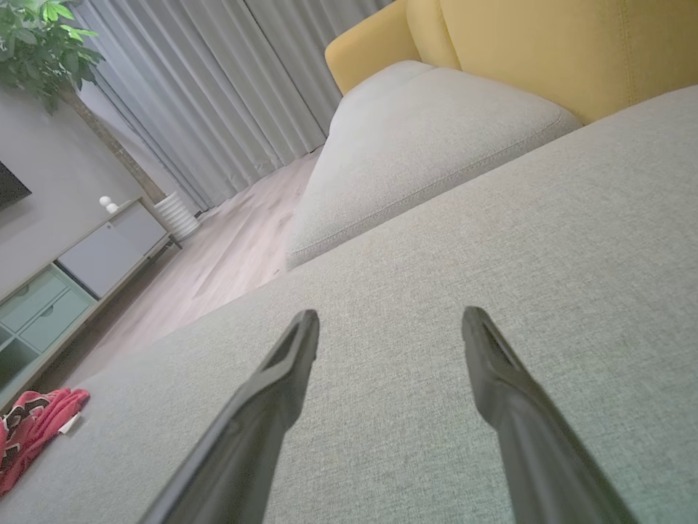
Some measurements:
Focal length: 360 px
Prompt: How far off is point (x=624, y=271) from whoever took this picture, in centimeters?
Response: 19.1 cm.

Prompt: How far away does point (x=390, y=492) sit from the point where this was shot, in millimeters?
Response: 165 mm.

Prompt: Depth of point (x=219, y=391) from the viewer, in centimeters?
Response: 30.6 cm.

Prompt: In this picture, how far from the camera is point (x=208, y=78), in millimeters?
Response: 3503 mm.

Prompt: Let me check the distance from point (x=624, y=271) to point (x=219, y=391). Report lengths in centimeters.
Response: 31.0 cm.

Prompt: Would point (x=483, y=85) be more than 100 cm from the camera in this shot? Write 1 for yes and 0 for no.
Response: 0

